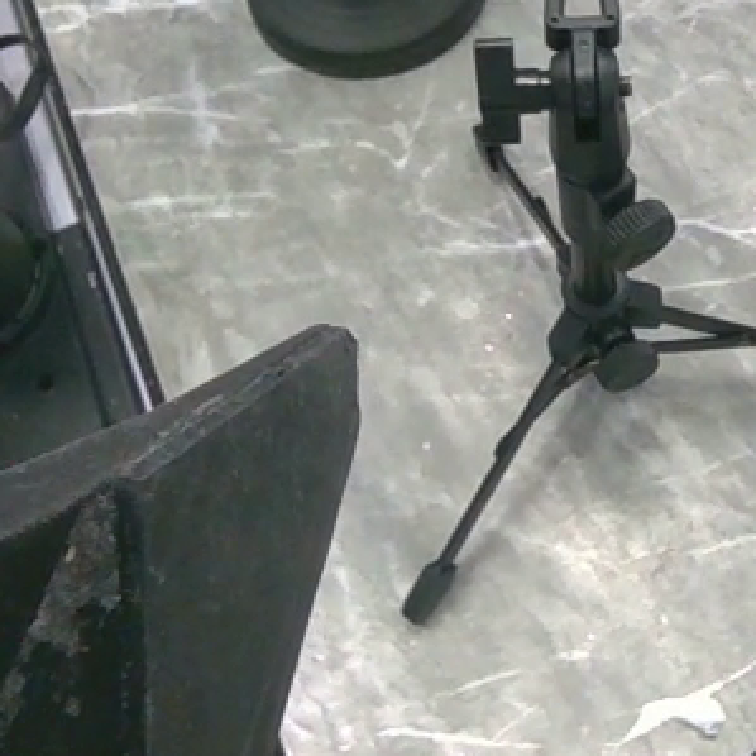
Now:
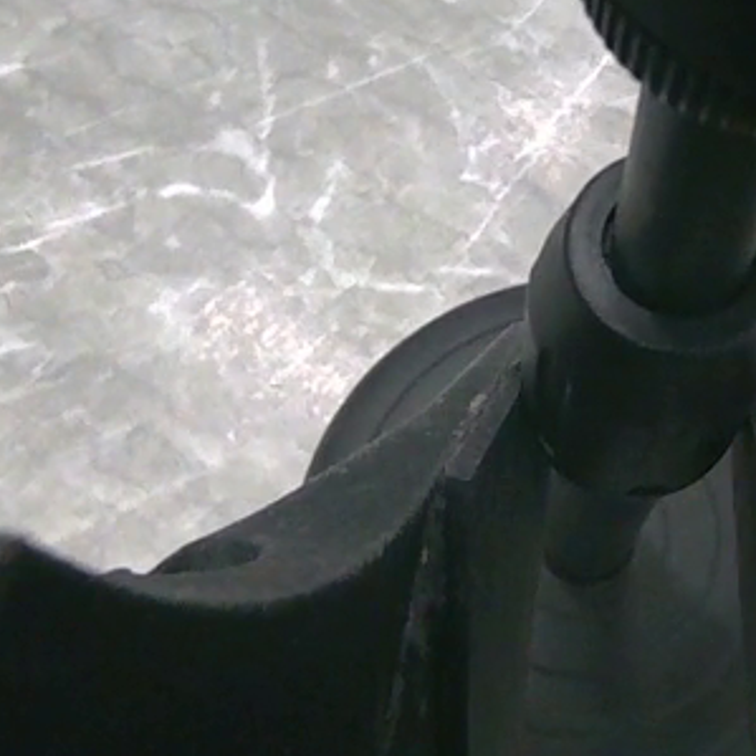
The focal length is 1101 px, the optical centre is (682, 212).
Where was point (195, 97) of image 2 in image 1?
[391, 104]
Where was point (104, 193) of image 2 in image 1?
[333, 138]
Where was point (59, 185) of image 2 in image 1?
[315, 129]
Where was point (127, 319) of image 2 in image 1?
[321, 198]
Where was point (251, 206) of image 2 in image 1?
[396, 162]
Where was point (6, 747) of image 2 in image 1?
on the gripper
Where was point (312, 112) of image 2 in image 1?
[443, 125]
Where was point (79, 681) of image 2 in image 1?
on the gripper
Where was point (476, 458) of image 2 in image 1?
on the gripper
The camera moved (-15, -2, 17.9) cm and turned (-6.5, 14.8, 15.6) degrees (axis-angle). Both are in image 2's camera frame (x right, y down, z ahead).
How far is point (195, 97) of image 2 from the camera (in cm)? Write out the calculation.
Match in image 1: (391, 104)
Lens distortion: small
Without the rotation = (391, 104) rotated by (6.5, -14.8, -15.6) degrees = (12, 93)
Shift in x = 12 − 195 = -183 px
Pixels from centre = 12 − 682 = -670 px
Depth = (focal length × move right − pixels from centre × move ahead) / shift = (1101 × (-15) − (-670) × 17.9) / (-183) = (-16515 − (-11993)) / (-183) = -4522 / (-183) = 24.7 cm
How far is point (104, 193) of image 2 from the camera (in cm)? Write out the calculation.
Match in image 1: (333, 138)
Lens distortion: small
Without the rotation = (333, 138) rotated by (6.5, -14.8, -15.6) degrees = (-45, 147)
Shift in x = -45 − 104 = -149 px
Pixels from centre = -45 − 682 = -727 px
Depth = (focal length × move right − pixels from centre × move ahead) / shift = (1101 × (-15) − (-727) × 17.9) / (-149) = (-16515 − (-13013.3)) / (-149) = -3501.7 / (-149) = 23.5 cm
